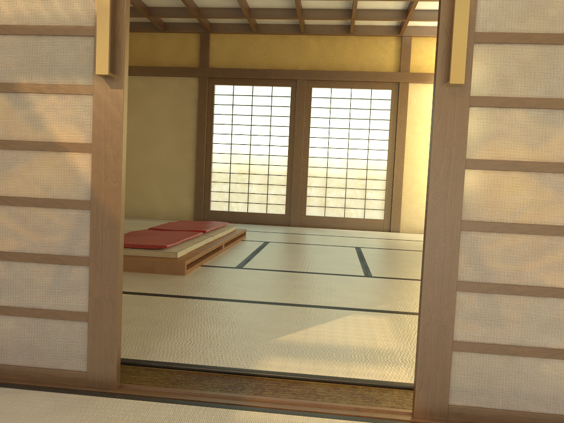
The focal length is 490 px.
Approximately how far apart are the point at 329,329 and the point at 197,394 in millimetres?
903

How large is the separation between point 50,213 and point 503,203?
139 centimetres

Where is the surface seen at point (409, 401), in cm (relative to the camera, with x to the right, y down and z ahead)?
(42, 62, 160)

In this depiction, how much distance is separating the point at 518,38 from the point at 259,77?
6282 mm

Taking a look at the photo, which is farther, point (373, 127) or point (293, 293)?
point (373, 127)

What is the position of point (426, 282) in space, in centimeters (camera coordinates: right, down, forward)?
(43, 21, 145)

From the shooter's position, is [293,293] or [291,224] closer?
[293,293]

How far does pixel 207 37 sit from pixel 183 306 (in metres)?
5.83

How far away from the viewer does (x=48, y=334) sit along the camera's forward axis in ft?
5.22

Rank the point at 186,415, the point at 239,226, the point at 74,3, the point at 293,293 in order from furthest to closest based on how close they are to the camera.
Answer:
the point at 239,226
the point at 293,293
the point at 74,3
the point at 186,415

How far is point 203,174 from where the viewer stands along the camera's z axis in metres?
7.59

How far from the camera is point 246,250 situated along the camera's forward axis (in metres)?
4.75

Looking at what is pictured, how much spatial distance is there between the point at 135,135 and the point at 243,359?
647 cm

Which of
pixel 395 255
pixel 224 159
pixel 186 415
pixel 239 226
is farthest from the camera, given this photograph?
pixel 224 159

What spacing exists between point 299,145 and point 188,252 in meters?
3.98

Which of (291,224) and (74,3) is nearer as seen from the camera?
(74,3)

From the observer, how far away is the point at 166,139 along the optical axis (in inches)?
302

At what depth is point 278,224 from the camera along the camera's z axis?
24.8 feet

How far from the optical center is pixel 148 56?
762cm

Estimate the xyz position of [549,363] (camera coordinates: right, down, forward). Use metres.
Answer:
(0.79, 0.44, 1.43)

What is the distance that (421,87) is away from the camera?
7.22 metres

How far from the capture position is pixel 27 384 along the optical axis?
1.58m

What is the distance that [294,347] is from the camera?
2.04 meters
